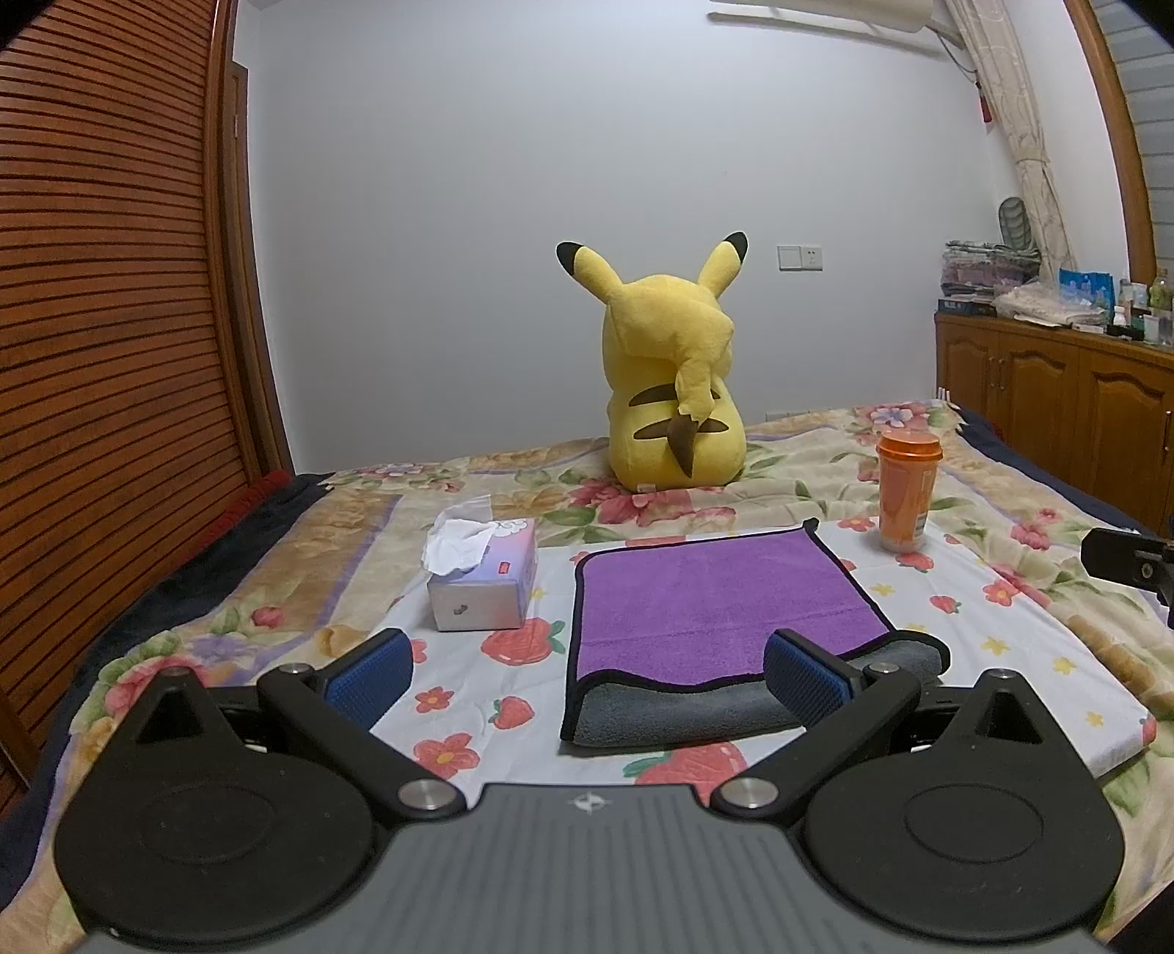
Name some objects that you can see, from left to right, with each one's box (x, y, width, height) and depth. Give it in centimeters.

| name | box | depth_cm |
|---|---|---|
| tissue box | [428, 520, 108, 111] | 50.8 |
| yellow Pikachu plush toy | [557, 232, 191, 260] | 82.5 |
| purple towel | [568, 521, 323, 170] | 50.7 |
| white wall socket | [801, 246, 22, 25] | 168.5 |
| orange plastic cup | [877, 429, 66, 123] | 53.0 |

